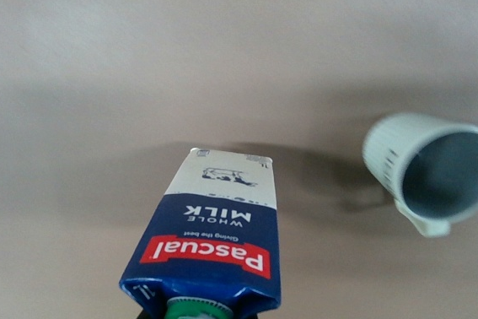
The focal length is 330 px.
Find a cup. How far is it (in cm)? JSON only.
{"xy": [430, 161], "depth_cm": 33.5}
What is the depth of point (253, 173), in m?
0.234
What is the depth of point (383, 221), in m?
0.384
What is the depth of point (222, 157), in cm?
26.3
